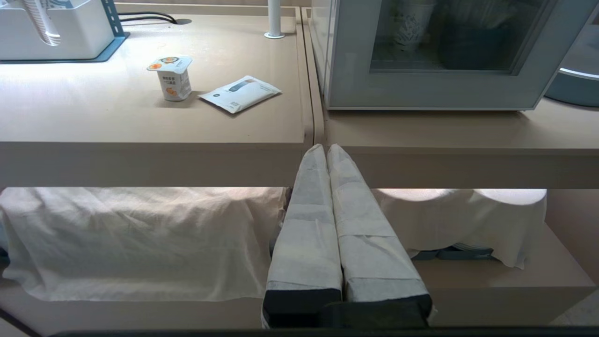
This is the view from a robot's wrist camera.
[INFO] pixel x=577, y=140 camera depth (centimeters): 50
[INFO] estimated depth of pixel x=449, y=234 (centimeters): 80
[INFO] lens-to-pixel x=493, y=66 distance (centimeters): 53
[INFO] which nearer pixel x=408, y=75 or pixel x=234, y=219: pixel x=408, y=75
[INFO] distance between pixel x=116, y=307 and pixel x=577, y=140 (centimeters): 109
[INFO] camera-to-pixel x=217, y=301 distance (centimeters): 80
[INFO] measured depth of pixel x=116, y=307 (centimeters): 82
